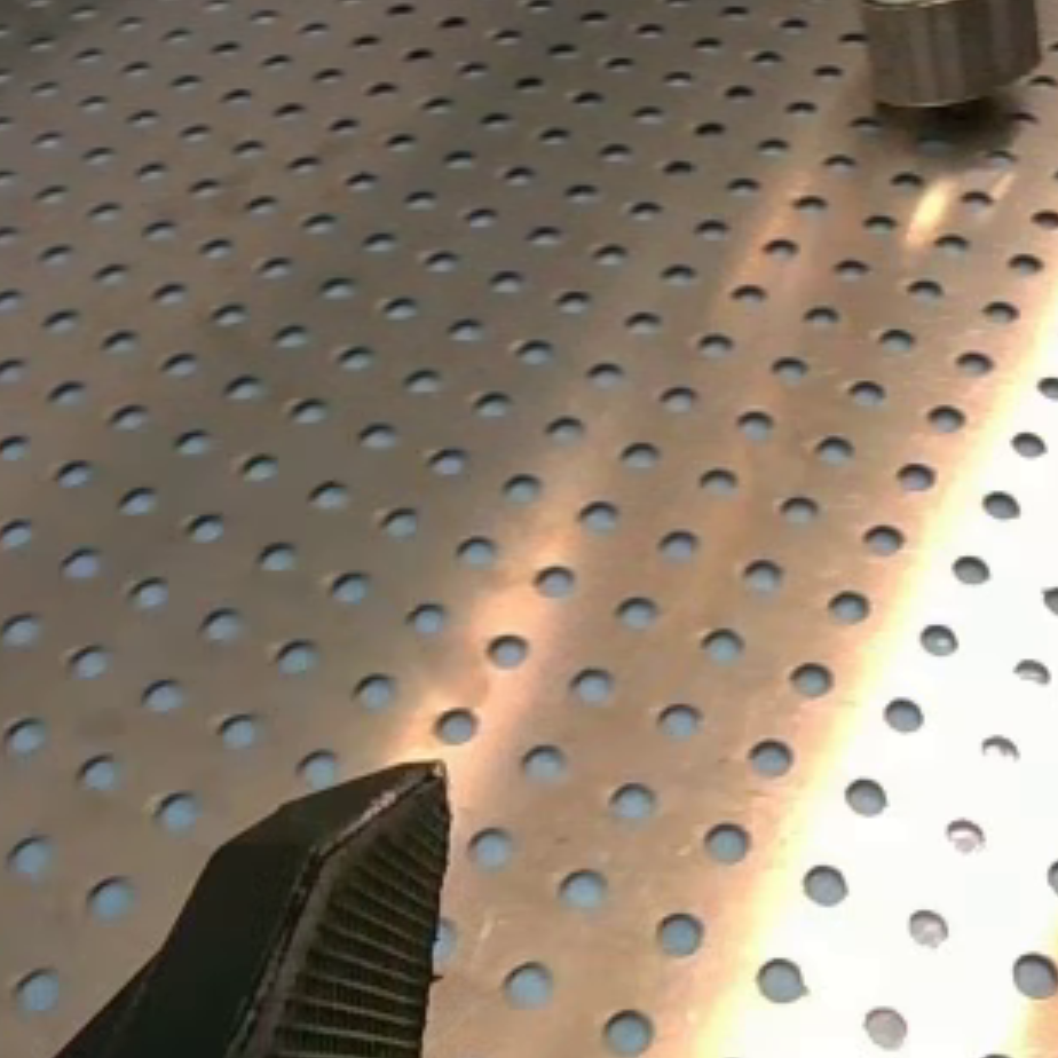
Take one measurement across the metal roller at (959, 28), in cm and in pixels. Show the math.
Physical span ~ 3.3 cm
Opposite edges: (868, 39), (1035, 20)
Span in pixels = sqrt((1035 - 868)**2 + (39 - 20)**2) = 168 px
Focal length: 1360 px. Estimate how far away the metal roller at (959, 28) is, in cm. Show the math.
Distance = focal length * physical span / span in pixels = 1360 * 3.3 / 168 = 26.7 cm
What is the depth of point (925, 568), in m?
0.22
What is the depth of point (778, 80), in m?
0.29
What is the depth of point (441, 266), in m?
0.27
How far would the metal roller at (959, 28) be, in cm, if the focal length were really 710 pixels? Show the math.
Distance = focal length * physical span / span in pixels = 710 * 3.3 / 168 = 13.9 cm
